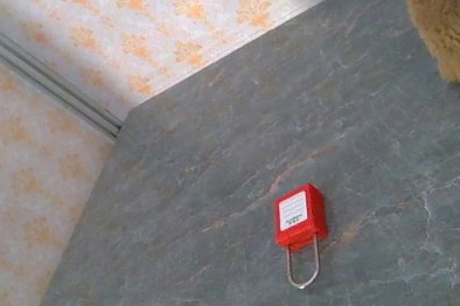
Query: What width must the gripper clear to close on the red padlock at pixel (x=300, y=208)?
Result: 4.0 cm
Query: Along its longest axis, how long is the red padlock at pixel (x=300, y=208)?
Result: 8.2 cm
